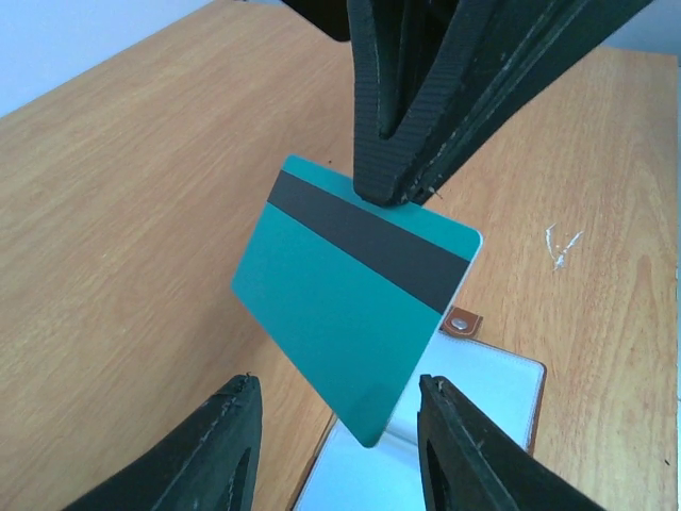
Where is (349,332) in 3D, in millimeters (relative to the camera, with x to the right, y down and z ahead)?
(3, 20, 105)

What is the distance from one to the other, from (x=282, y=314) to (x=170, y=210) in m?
0.278

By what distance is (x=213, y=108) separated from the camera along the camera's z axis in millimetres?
479

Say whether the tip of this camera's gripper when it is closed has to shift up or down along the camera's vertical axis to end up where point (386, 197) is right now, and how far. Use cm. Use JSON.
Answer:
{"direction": "up", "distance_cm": 4.7}

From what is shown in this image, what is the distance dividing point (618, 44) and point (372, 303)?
61.4 cm

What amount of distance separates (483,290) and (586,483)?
12.4 centimetres

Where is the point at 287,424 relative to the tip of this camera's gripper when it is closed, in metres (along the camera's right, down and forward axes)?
(-0.029, 0.064, 0.141)

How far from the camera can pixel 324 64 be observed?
0.534m

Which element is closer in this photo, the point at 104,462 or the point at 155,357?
the point at 104,462

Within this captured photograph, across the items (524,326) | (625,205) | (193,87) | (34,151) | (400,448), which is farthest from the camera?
(193,87)

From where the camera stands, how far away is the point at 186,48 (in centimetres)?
59.9

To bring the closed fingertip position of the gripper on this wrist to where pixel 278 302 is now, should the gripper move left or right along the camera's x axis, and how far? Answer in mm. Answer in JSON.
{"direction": "left", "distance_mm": 19}

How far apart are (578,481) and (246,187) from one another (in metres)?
0.319

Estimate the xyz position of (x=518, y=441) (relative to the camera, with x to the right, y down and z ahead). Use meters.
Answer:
(0.093, 0.096, 0.211)

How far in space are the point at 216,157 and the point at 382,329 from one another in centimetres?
36.2

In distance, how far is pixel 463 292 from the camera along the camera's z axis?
289mm

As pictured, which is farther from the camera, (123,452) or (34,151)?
(34,151)

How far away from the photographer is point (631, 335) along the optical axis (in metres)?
0.259

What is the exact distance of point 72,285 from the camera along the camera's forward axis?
0.316 m

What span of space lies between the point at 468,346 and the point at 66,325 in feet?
0.893

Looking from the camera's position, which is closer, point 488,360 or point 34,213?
point 488,360

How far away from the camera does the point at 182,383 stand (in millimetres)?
257

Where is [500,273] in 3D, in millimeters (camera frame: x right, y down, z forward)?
(117, 15, 298)

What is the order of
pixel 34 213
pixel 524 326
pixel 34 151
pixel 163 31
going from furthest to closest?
pixel 163 31, pixel 34 151, pixel 34 213, pixel 524 326

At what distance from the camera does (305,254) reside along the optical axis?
12.6 centimetres

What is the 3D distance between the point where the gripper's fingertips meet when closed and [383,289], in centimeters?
2.8

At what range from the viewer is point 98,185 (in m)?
0.398
